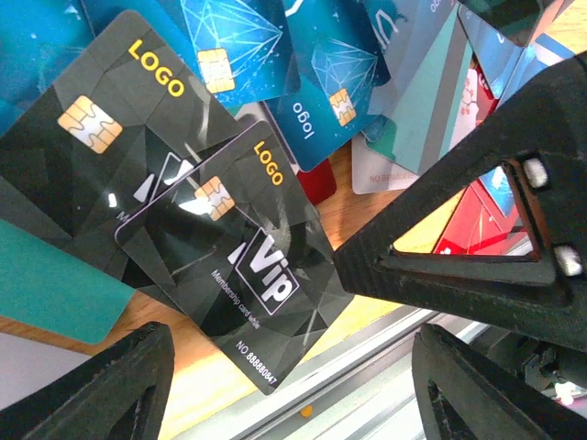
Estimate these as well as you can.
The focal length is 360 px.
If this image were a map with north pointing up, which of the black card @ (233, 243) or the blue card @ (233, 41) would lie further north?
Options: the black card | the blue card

the blue card

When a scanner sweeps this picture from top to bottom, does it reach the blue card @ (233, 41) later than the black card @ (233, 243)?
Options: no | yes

no

